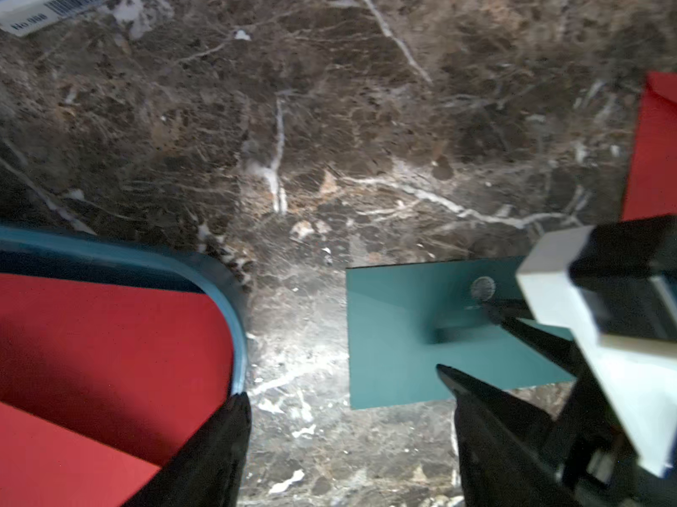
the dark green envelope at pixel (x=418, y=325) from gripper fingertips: 14.6 cm.
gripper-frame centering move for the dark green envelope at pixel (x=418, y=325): Right by 5.9 cm; down by 6.9 cm.
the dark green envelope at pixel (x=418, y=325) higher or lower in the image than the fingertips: Higher.
